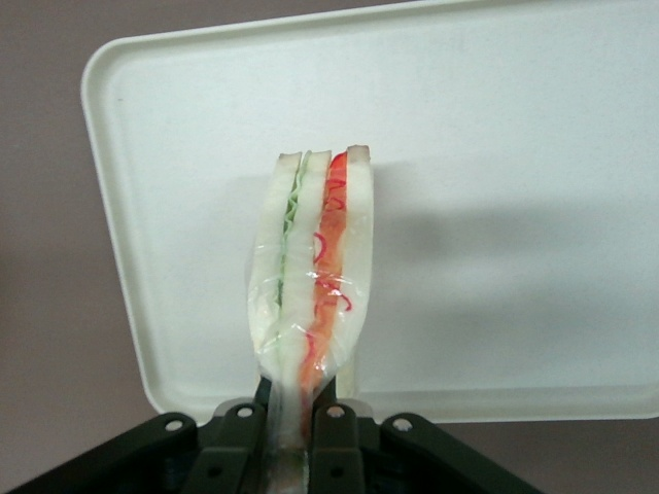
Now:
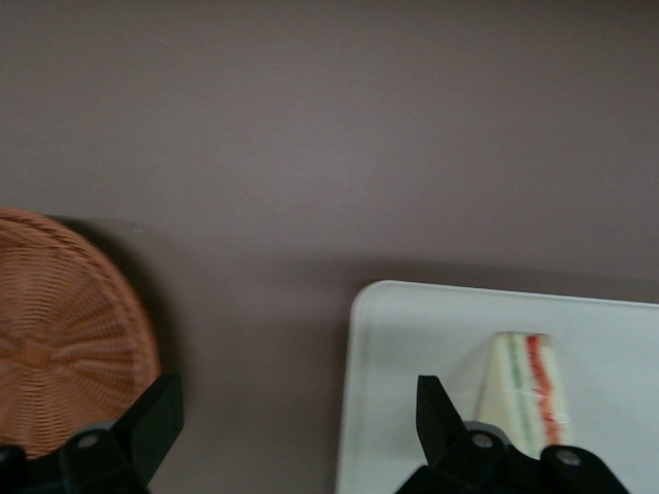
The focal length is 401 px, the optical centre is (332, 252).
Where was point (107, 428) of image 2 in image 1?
on the gripper
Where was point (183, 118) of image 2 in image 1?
out of view
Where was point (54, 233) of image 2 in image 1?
out of view
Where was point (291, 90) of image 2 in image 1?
out of view
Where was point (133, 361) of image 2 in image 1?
out of view
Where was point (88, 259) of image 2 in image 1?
out of view
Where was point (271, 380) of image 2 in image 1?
[26, 238]
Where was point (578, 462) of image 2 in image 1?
on the gripper
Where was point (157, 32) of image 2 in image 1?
out of view
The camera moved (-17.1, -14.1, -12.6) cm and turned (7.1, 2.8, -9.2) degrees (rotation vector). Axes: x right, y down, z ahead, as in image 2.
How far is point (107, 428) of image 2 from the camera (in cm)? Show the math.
Match in image 1: it moves with the camera, so can't triangulate
Estimated depth ~ 11.0 cm
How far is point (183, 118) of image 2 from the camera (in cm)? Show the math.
Match in image 1: out of view, so can't triangulate
Estimated depth ~ 38.3 cm
